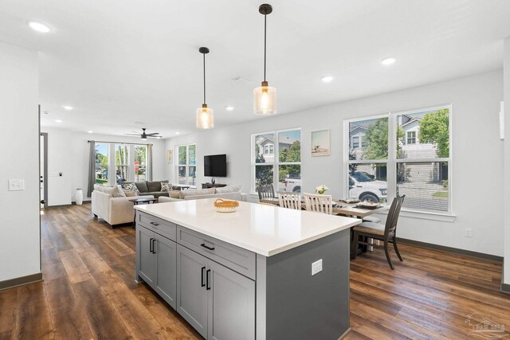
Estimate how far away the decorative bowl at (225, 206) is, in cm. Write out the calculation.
Edge pixels: (213, 204), (238, 207)
True span: about 24.5 cm
Span in pixels = sqrt((238 - 213)^2 + (207 - 204)^2) = 25 px
Focal length: about 250 px
Depth = focal length * true span / span in pixels = 250 * 24.5 / 25 = 245.0 cm
